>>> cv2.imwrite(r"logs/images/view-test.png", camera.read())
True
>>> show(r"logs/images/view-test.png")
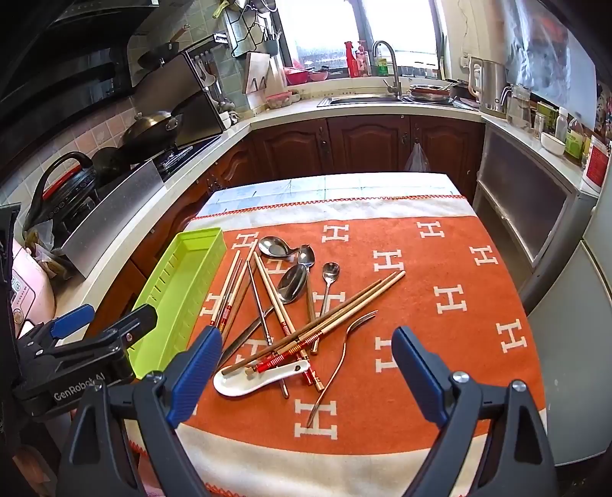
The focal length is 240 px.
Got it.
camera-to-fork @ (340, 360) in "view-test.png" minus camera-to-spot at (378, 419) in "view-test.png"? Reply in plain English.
Seen from the camera, the fork @ (340, 360) in "view-test.png" lies further off than the spot at (378, 419) in "view-test.png" by about 0.056 meters.

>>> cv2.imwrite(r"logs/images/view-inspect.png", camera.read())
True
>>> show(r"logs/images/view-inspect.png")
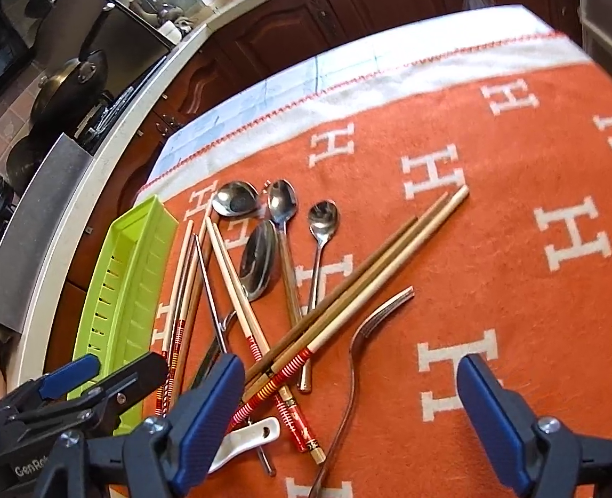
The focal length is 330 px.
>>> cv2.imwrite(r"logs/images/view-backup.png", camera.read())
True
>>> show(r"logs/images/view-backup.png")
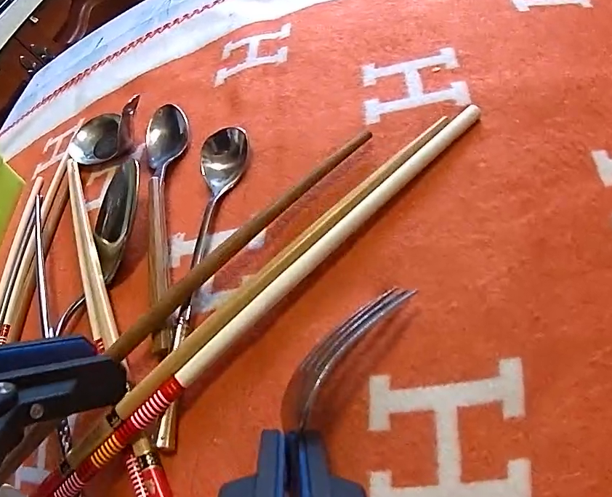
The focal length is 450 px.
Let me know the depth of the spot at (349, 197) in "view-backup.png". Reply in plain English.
The picture puts the spot at (349, 197) in "view-backup.png" at a depth of 0.156 meters.

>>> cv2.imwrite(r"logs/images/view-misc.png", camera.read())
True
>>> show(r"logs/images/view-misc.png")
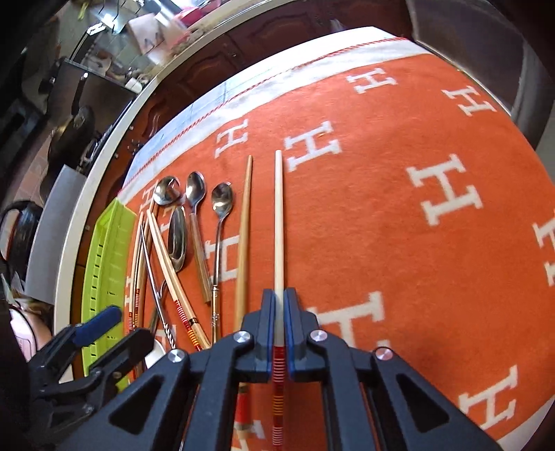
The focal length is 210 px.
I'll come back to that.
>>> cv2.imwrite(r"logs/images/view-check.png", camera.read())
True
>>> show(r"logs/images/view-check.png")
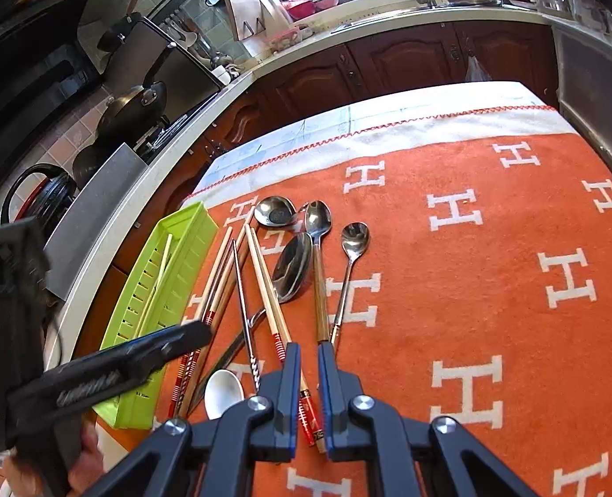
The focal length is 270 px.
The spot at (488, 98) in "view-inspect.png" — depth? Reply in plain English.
The spot at (488, 98) in "view-inspect.png" has a depth from the camera of 0.237 meters.

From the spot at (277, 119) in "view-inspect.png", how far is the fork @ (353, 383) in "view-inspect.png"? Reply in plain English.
As the crow flies, the spot at (277, 119) in "view-inspect.png" to the fork @ (353, 383) in "view-inspect.png" is 0.322 meters.

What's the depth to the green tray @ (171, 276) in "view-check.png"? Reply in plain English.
The green tray @ (171, 276) in "view-check.png" appears at a camera distance of 0.279 meters.

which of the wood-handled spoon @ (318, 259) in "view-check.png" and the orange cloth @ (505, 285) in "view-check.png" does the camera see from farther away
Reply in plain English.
Depth comparison of the wood-handled spoon @ (318, 259) in "view-check.png" and the orange cloth @ (505, 285) in "view-check.png": the farther is the wood-handled spoon.

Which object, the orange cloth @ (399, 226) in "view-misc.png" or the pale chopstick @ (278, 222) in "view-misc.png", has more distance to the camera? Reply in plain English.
Comparing the orange cloth @ (399, 226) in "view-misc.png" with the pale chopstick @ (278, 222) in "view-misc.png", the object at greater depth is the pale chopstick.

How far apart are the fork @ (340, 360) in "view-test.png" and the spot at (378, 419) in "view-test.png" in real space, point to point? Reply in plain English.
Between the fork @ (340, 360) in "view-test.png" and the spot at (378, 419) in "view-test.png", the distance is 0.084 meters.

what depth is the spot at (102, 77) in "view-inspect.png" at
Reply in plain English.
Along the camera's viewing axis, the spot at (102, 77) in "view-inspect.png" is 0.644 meters out.

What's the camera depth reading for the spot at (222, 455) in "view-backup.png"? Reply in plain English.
The range from the camera to the spot at (222, 455) in "view-backup.png" is 0.132 meters.

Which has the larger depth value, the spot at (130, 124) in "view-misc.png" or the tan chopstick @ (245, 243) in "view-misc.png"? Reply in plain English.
Of the spot at (130, 124) in "view-misc.png" and the tan chopstick @ (245, 243) in "view-misc.png", the one farther from the camera is the spot at (130, 124) in "view-misc.png".

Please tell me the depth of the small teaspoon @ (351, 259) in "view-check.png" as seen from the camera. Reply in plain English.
Relative to the camera, the small teaspoon @ (351, 259) in "view-check.png" sits at a depth of 0.221 meters.

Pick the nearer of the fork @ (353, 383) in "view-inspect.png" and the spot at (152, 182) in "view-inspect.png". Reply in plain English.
Between the fork @ (353, 383) in "view-inspect.png" and the spot at (152, 182) in "view-inspect.png", the one closer to the camera is the fork @ (353, 383) in "view-inspect.png".

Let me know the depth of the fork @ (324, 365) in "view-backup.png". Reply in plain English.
Along the camera's viewing axis, the fork @ (324, 365) in "view-backup.png" is 0.131 meters out.

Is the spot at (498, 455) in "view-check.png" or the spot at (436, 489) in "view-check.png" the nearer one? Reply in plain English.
Of the spot at (498, 455) in "view-check.png" and the spot at (436, 489) in "view-check.png", the shallower in depth is the spot at (436, 489) in "view-check.png".

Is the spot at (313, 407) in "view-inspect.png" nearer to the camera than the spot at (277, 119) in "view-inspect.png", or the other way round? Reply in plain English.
The nearer to the camera, of the spot at (277, 119) in "view-inspect.png" and the spot at (313, 407) in "view-inspect.png", is the spot at (313, 407) in "view-inspect.png".

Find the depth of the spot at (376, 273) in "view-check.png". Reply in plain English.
Along the camera's viewing axis, the spot at (376, 273) in "view-check.png" is 0.204 meters out.

